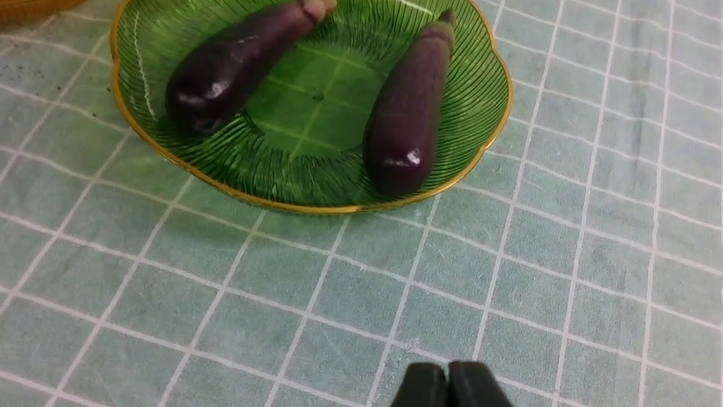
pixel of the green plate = 174,39
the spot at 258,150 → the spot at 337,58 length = 4.0 in
